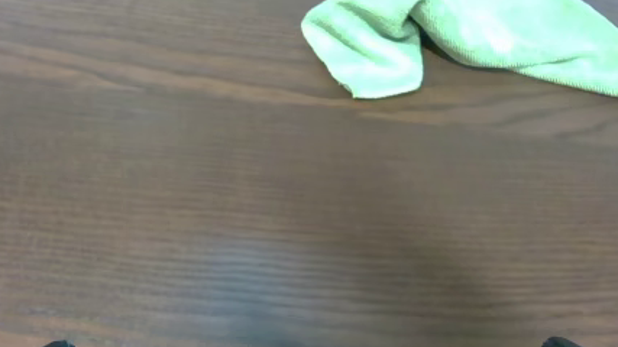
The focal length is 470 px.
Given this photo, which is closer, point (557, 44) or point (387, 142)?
point (387, 142)

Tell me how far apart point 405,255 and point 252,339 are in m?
0.094

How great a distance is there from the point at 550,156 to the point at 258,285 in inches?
8.77

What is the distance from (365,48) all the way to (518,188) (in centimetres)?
13.7

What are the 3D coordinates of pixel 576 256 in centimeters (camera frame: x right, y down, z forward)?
(15.5, 4.8, 27.0)

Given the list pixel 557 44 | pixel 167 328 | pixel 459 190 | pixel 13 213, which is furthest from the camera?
pixel 557 44

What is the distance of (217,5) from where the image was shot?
0.374 m

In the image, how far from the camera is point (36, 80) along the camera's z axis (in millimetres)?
290

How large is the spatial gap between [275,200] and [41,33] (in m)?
0.204

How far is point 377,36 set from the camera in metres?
0.334

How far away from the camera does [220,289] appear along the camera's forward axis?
0.220 metres

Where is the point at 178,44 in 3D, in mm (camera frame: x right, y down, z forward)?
(-92, -91, 335)

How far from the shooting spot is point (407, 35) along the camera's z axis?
347mm

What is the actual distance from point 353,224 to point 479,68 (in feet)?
0.641

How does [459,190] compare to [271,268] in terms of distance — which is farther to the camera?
[459,190]

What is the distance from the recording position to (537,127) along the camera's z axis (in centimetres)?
34.0

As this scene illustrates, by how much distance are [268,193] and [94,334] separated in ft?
0.369

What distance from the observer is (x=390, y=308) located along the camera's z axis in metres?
0.228

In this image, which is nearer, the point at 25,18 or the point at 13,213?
the point at 13,213

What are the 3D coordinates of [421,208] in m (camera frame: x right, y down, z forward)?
(0.066, 0.021, 0.274)

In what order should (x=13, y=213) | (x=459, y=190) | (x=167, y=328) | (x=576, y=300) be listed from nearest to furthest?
(x=167, y=328) < (x=13, y=213) < (x=576, y=300) < (x=459, y=190)

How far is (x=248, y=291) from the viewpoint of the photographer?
0.728ft

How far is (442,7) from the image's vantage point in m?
0.338
